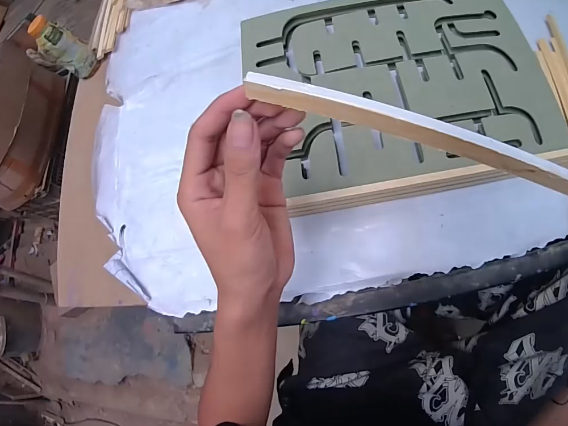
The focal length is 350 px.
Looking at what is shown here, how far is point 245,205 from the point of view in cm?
20.3

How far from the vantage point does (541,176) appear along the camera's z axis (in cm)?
15.8

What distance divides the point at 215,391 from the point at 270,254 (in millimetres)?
175

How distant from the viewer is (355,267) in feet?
1.248

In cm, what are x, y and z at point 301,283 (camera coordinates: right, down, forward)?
(2.0, 8.0, 39.1)

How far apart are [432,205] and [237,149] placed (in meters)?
0.266

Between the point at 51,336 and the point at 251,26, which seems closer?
the point at 251,26

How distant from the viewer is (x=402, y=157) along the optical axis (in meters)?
0.367

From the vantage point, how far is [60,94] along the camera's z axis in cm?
106.8

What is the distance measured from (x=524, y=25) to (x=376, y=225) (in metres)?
0.387

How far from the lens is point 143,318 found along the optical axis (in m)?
1.129

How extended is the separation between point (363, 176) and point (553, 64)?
33.9cm

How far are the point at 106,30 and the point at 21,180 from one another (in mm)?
695

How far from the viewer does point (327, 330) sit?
46.9cm

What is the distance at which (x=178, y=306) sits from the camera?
418 millimetres

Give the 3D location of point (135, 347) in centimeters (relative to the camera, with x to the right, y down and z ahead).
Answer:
(-53.3, 48.9, 111.4)

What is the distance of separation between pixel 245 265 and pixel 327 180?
0.191 metres

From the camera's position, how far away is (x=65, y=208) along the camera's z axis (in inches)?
19.34

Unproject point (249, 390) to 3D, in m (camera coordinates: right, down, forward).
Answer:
(-0.032, 0.163, 0.291)
